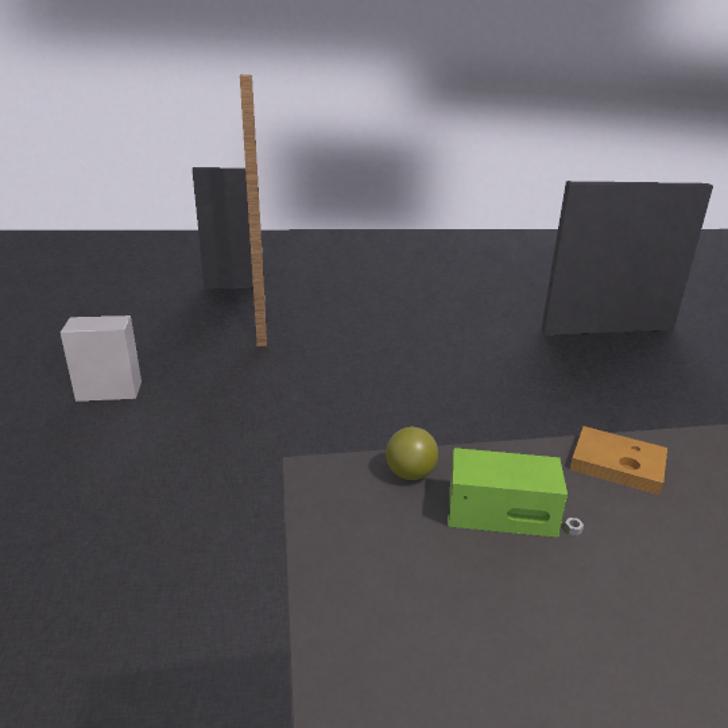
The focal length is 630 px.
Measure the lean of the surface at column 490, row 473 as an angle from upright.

90°

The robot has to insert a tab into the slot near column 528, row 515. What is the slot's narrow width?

1.9 cm

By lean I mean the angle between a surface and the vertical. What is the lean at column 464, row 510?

0°

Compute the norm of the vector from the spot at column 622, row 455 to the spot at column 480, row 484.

25.9 cm

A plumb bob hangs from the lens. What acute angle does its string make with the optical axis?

62°

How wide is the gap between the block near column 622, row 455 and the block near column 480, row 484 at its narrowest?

7.6 cm

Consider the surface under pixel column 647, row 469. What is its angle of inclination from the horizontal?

1°

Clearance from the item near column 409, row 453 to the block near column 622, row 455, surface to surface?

18.9 cm

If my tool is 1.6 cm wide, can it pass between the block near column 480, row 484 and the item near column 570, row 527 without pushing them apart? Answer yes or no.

no

